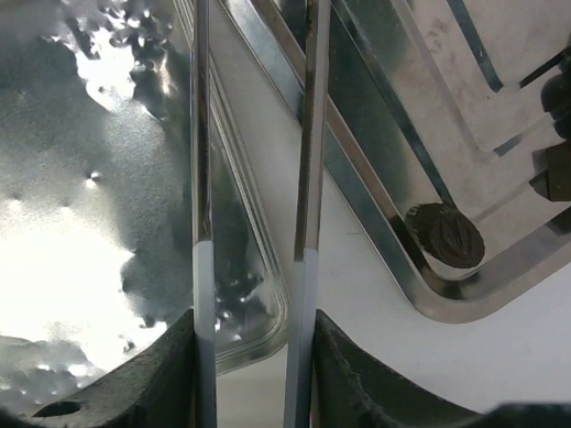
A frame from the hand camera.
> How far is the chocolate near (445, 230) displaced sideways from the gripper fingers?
Right: 0.086 metres.
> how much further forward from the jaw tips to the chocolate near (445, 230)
0.066 metres.
